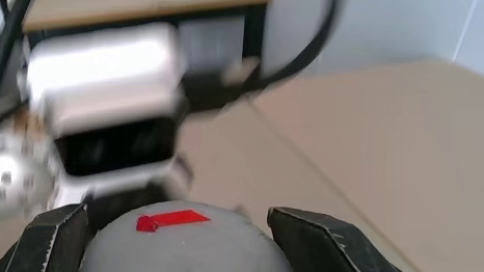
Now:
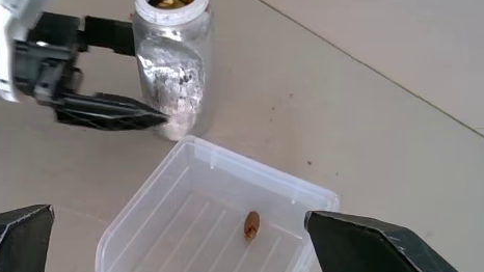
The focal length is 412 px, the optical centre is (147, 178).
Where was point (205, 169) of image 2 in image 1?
out of view
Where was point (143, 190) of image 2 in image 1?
out of view
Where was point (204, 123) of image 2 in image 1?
out of view
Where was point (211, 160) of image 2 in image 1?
out of view
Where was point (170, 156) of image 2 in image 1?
out of view
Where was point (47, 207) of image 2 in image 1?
on the gripper
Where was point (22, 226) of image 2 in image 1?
on the gripper
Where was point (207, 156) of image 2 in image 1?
out of view
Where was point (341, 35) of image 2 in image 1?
out of view
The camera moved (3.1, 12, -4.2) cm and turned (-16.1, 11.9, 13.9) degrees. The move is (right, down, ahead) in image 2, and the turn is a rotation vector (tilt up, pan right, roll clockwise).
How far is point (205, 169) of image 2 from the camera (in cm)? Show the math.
In image 1: out of view, so can't triangulate
Depth ≈ 28.5 cm
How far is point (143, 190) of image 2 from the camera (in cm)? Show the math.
In image 1: out of view, so can't triangulate
Depth ≈ 25.5 cm
